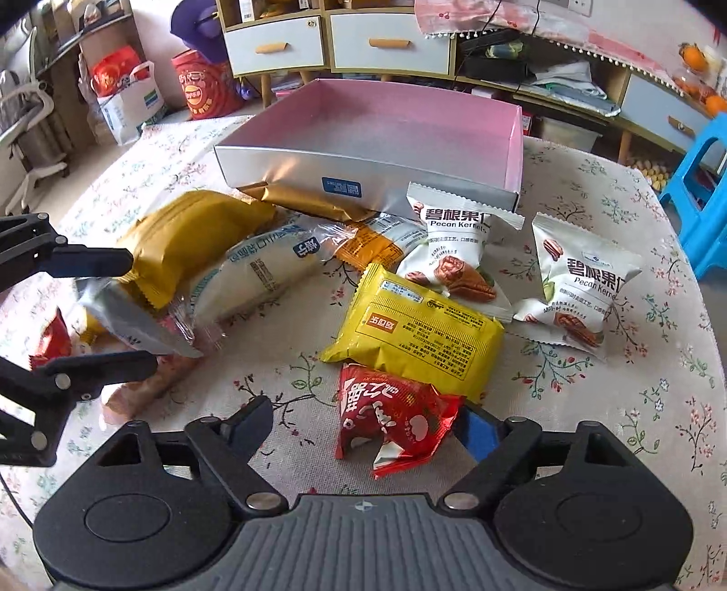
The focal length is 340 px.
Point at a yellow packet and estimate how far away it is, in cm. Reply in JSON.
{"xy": [402, 329], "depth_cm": 16.8}
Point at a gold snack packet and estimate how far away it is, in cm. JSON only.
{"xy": [299, 200], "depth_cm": 23.8}
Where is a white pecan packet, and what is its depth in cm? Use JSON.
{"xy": [584, 269], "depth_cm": 15.0}
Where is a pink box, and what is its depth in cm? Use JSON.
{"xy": [357, 140], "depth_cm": 32.1}
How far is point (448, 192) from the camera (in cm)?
20.4
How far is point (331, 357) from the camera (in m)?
0.179
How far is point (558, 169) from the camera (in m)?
0.291
